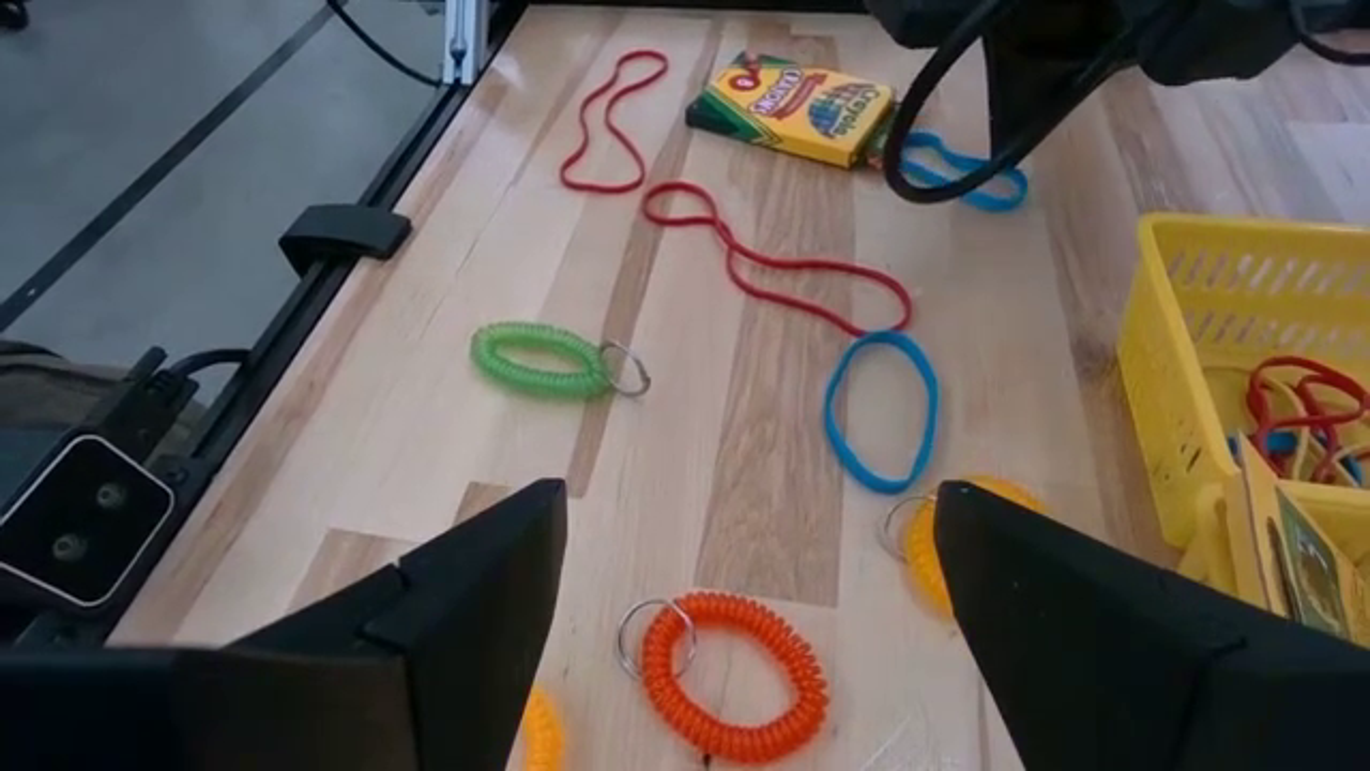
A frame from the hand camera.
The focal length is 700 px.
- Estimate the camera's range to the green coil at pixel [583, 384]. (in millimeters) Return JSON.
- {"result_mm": 274}
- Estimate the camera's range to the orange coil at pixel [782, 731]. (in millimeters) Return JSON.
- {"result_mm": 194}
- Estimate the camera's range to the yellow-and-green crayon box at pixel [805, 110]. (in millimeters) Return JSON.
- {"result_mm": 368}
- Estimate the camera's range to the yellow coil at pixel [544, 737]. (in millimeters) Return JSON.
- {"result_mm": 196}
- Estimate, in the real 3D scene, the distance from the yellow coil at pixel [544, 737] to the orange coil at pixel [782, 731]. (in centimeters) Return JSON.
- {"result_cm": 6.7}
